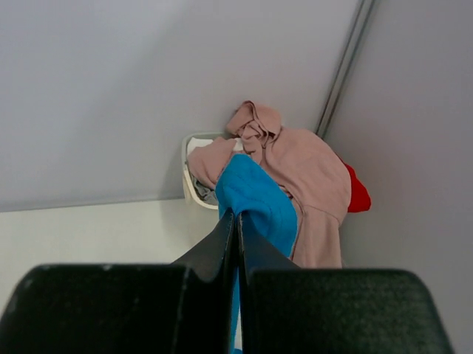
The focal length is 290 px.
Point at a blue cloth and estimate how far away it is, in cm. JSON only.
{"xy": [245, 188], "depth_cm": 15.2}
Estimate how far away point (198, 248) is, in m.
0.092
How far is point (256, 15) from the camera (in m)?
0.572
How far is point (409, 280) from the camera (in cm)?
3.4
